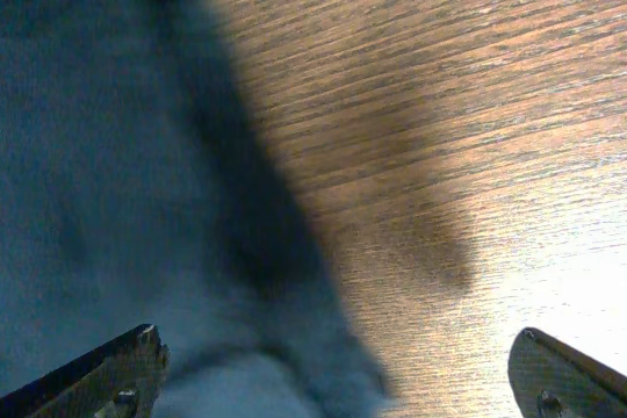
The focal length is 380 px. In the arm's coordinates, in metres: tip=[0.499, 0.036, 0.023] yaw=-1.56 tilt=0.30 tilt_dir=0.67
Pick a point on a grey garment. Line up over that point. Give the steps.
Grey garment: pixel (137, 226)
Where the gripper would land: (353, 297)
Gap right in the image ≈ -0.080 m
Gap up in the image ≈ 0.019 m
Image right, in the arm's axes = (cos(yaw), sin(yaw)) = (cos(-1.56), sin(-1.56)) = (0.011, -1.000)
Image up, in the arm's axes = (-sin(yaw), cos(yaw)) = (1.000, 0.011)
Move = gap right * image right + gap up * image up = -0.080 * (0.011, -1.000) + 0.019 * (1.000, 0.011) = (0.018, 0.080) m
Target = tip + move = (0.499, 0.036) + (0.018, 0.080) = (0.517, 0.116) m
Distance to move = sqrt(0.018^2 + 0.080^2) = 0.082 m
Lined up before the move (within 0.02 m)? 0.082 >= 0.02, so no
